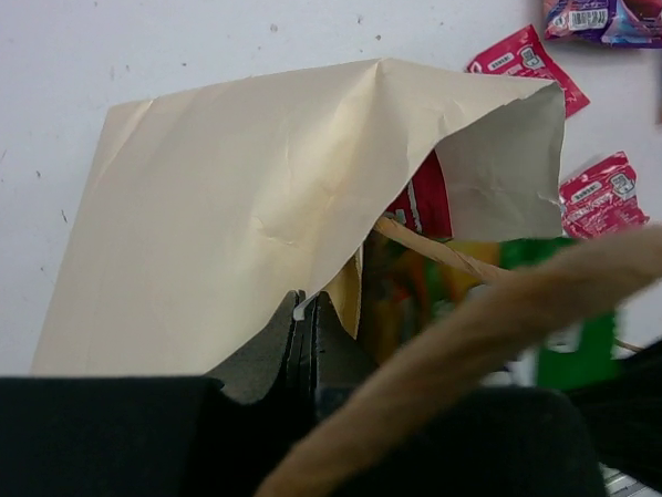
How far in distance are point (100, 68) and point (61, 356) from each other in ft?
0.913

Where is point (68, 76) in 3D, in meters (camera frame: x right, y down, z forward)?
(-0.259, -0.169, 0.419)

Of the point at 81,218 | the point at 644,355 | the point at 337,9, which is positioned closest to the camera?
the point at 644,355

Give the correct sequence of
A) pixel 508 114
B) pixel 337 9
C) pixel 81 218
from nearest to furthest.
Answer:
pixel 508 114 → pixel 81 218 → pixel 337 9

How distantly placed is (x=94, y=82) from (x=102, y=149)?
0.231 feet

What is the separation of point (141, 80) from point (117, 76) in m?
0.023

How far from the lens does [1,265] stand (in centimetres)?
39.1

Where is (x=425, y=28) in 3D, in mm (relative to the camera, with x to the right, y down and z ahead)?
(100, -234, 456)

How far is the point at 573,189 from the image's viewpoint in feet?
1.439

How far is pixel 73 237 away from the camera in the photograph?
1.307 ft

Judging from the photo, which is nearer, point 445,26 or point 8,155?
point 8,155

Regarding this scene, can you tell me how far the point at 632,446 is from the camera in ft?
0.478

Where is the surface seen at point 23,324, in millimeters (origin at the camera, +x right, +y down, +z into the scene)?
(-279, 69, 386)

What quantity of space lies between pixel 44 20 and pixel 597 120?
576 millimetres

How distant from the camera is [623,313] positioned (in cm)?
43.3

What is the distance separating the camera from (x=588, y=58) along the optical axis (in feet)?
1.524

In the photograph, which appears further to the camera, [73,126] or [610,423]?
[73,126]

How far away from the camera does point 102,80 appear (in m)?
0.421

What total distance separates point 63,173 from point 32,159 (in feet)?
0.106

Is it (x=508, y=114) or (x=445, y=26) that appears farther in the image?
(x=445, y=26)

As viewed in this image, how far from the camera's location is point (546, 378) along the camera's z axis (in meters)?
0.158

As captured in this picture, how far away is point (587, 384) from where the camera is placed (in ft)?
0.487

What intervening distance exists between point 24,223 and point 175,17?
0.250 meters
